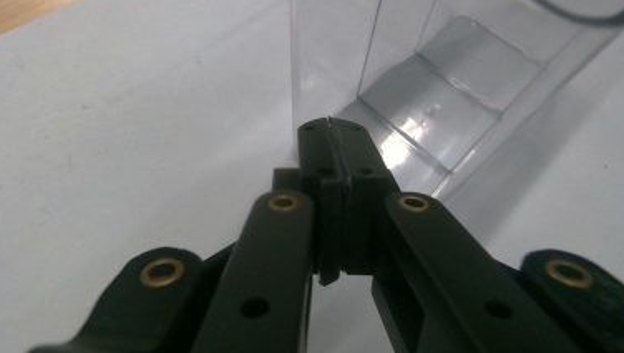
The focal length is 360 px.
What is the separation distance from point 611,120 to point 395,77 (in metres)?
0.097

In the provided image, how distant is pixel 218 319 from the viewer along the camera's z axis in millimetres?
52

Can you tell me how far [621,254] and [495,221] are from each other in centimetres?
4.6

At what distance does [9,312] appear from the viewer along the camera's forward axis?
0.385ft

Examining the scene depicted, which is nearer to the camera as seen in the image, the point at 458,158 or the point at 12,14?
the point at 458,158

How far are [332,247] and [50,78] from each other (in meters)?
0.158

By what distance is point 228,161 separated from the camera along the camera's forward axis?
147mm

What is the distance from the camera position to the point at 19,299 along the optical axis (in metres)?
0.120

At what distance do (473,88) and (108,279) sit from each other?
0.171m

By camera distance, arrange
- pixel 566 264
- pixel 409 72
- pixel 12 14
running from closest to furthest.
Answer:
pixel 566 264 → pixel 409 72 → pixel 12 14

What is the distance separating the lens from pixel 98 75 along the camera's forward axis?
16.5cm

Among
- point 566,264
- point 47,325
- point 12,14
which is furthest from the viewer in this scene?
point 12,14

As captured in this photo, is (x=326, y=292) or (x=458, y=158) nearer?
(x=326, y=292)

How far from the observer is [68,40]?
0.572 feet

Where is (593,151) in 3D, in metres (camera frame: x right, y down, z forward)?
(0.120, -0.011, 0.155)

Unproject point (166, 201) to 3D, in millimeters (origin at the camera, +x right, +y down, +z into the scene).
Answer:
(-56, 10, 138)

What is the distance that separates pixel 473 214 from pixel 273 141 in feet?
0.279

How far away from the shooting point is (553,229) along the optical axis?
0.138 meters

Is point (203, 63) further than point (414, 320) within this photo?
Yes

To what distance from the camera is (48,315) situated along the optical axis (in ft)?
0.386

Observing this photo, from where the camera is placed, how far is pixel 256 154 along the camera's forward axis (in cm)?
14.9

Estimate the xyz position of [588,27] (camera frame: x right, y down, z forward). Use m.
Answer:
(0.142, -0.077, 0.189)

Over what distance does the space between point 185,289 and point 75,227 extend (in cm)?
9.9
